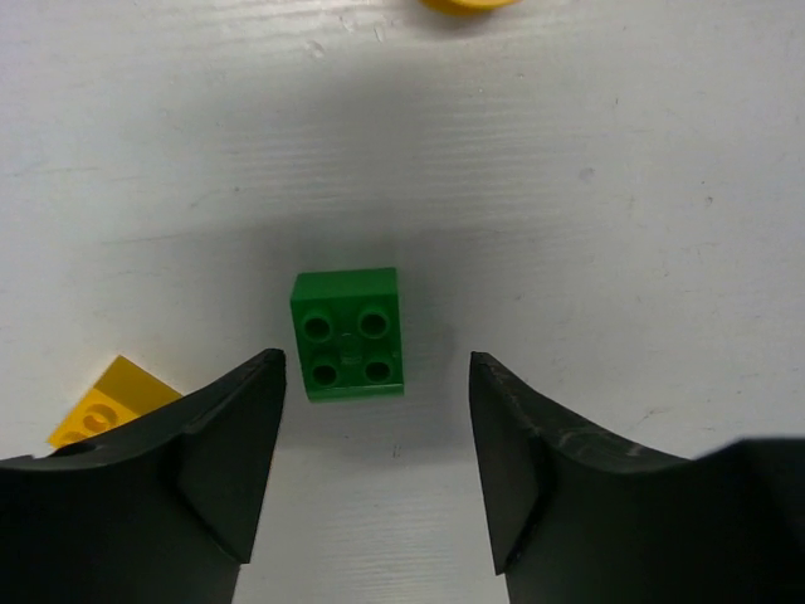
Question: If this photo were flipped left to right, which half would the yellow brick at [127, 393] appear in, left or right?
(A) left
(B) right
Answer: B

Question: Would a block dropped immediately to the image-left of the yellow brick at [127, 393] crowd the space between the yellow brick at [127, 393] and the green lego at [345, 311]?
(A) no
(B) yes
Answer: A

